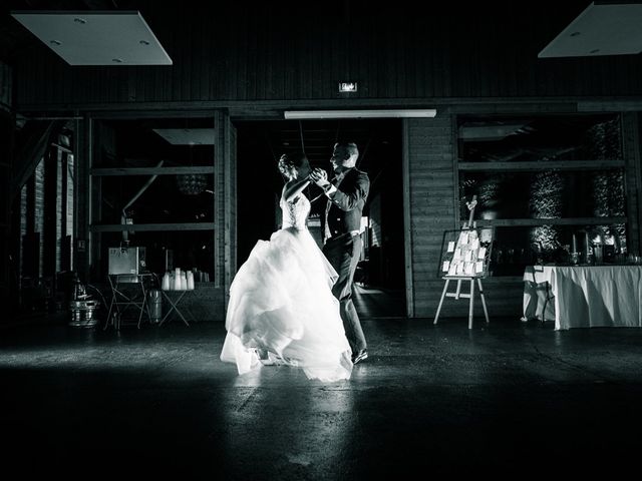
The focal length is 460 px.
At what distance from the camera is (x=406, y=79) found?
718 cm

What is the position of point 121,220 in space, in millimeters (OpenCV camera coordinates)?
(-3426, -337, 7867)

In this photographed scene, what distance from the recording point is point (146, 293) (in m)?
6.82

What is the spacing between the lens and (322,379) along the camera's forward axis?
10.6 feet

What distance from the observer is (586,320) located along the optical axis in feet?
18.8

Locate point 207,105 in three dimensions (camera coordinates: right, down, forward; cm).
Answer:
(-180, -213, 722)

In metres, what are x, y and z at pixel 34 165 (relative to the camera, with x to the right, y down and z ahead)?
(-4.92, -1.28, 7.86)

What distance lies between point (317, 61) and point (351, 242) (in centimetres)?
443

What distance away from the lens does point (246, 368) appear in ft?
11.7

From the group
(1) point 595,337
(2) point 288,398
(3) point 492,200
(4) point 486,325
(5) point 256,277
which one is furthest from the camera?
(3) point 492,200

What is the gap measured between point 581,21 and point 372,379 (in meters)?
5.23

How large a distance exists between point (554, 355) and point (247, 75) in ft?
18.9

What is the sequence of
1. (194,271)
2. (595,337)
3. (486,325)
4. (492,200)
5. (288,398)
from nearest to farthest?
(288,398)
(595,337)
(486,325)
(194,271)
(492,200)

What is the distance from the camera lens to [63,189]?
11.0 m

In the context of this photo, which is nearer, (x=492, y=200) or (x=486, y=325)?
(x=486, y=325)

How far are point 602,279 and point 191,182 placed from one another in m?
6.15

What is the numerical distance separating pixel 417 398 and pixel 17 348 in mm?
4374

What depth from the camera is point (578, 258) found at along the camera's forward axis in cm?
595

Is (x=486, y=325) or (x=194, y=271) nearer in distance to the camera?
(x=486, y=325)

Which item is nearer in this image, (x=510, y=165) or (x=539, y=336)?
(x=539, y=336)

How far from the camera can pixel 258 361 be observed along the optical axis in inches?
152

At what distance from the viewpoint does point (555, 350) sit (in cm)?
431

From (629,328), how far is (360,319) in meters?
3.47
